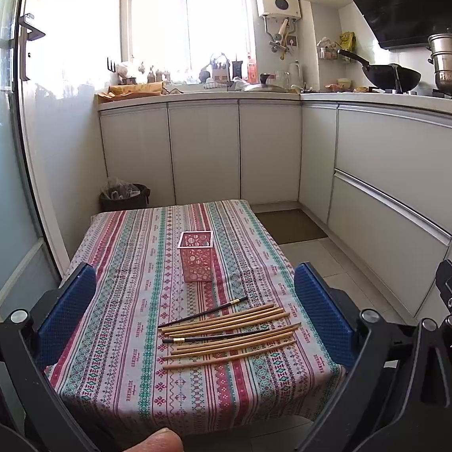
> Compare the striped cloth at [109, 377] with the pink basket at [193, 263]: which one is closer to the camera?
The striped cloth.
> Before I do anything, I need to know how wide the pink basket at [193, 263] is. Report lengths in m.
0.072 m.
> Say the depth of the dark bin at [138, 202]. Report lengths in m.
1.224 m.
> How long is the pink basket at [193, 263], as best you can tell in m?
0.122 m.
> how far away is the dark bin at [138, 202] from the striped cloth at [109, 377]
Report lengths in m.
0.969 m.
